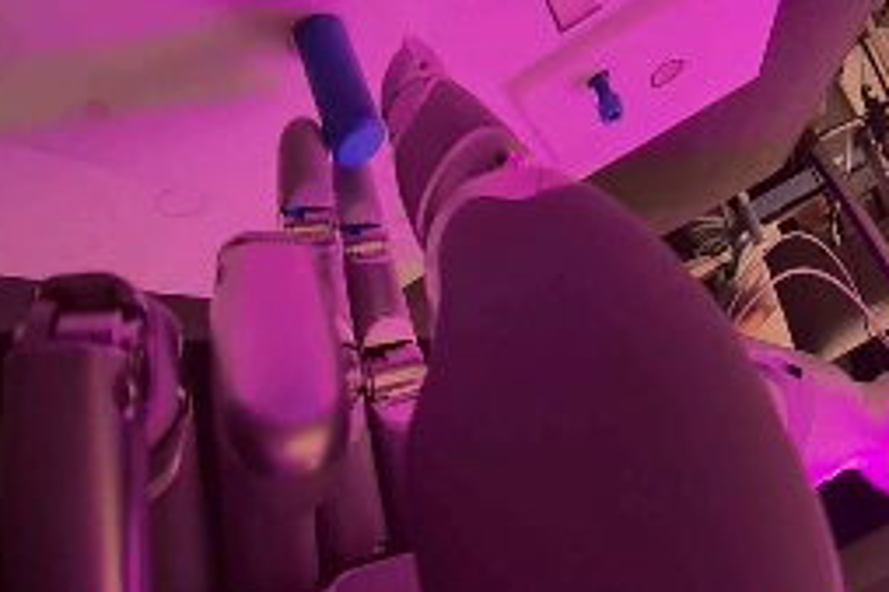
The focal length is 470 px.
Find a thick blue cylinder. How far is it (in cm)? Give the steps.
Location: (355, 131)
Endpoints: (310, 20), (366, 164)
Size in the image = sqrt((366 - 310)^2 + (164 - 20)^2) = 155 px
Physical size ≈ 4.4 cm
Distance = focal length * physical size / size in the image = 470 * 4.4 / 155 = 13.3 cm
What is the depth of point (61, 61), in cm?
10.7
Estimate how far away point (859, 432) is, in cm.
37.3
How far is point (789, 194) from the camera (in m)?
1.202
